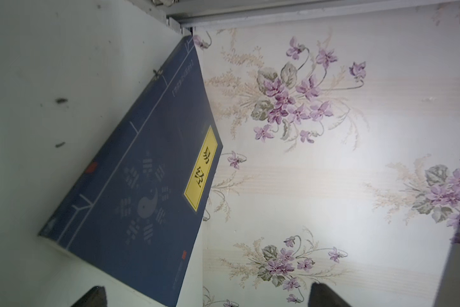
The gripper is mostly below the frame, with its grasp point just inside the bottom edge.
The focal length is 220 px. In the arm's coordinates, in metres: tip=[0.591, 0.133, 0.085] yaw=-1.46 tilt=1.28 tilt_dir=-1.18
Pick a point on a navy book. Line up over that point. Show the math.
Navy book: at (125, 220)
Spot straight below the gripper: (102, 270)
Offset right in the image ≈ 0.019 m
Offset up in the image ≈ 0.018 m
Image right, in the arm's axes = (cos(yaw), sin(yaw)) = (cos(-1.46), sin(-1.46)) = (0.111, -0.994)
Image up, in the arm's axes = (-sin(yaw), cos(yaw)) = (0.994, 0.111)
Move = offset right · image right + offset up · image up = 0.019 · (0.111, -0.994) + 0.018 · (0.994, 0.111) = (0.020, -0.017) m
New position = tip + move = (0.591, 0.133) + (0.020, -0.017) = (0.611, 0.116) m
Length of the move = √(0.020² + (-0.017)²) = 0.026 m
Lined up to begin with (within 0.02 m)? 0.026 ≥ 0.02, so no
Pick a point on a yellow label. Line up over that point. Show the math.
Yellow label: at (198, 180)
Spot straight below the gripper: (102, 270)
Offset right in the image ≈ 0.123 m
Offset up in the image ≈ 0.019 m
Image right, in the arm's axes = (cos(yaw), sin(yaw)) = (cos(-1.46), sin(-1.46)) = (0.111, -0.994)
Image up, in the arm's axes = (-sin(yaw), cos(yaw)) = (0.994, 0.111)
Move = offset right · image right + offset up · image up = 0.123 · (0.111, -0.994) + 0.019 · (0.994, 0.111) = (0.033, -0.120) m
New position = tip + move = (0.591, 0.133) + (0.033, -0.120) = (0.624, 0.013) m
Length of the move = √(0.033² + (-0.120)²) = 0.124 m
Lined up to begin with (within 0.02 m)? 0.124 ≥ 0.02, so no
